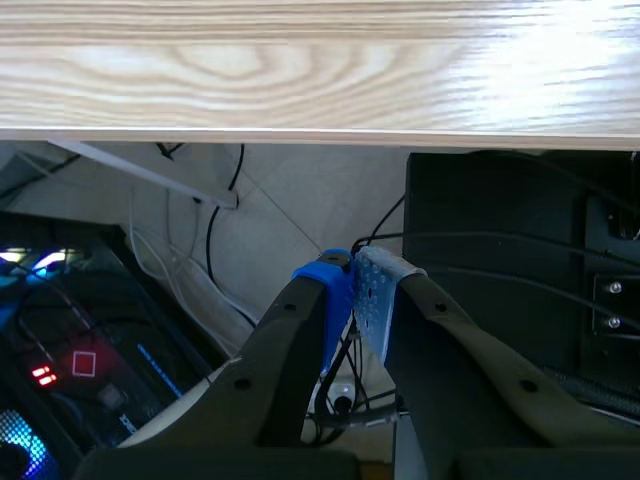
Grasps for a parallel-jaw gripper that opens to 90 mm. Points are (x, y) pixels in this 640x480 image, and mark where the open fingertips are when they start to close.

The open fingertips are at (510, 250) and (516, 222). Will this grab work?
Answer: Yes

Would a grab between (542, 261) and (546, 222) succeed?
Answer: Yes

